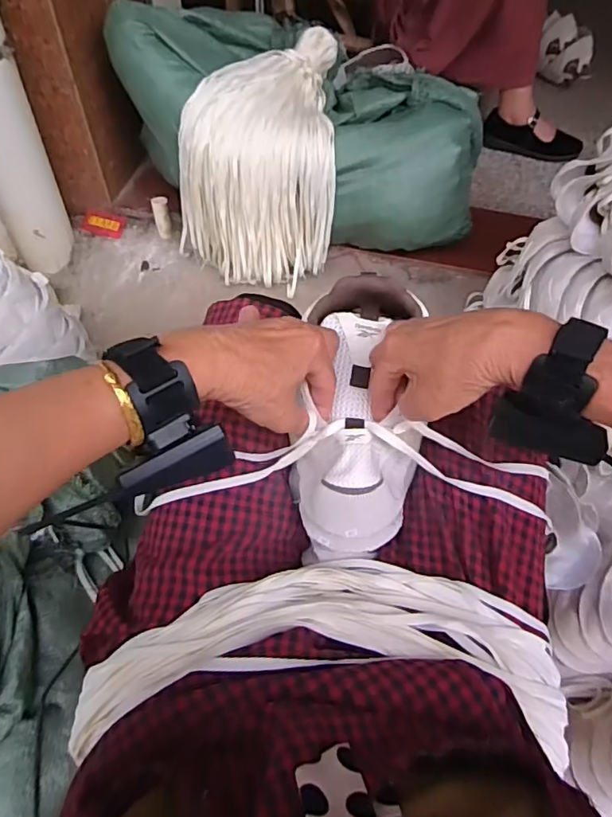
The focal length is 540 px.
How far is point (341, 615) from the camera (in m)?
0.36
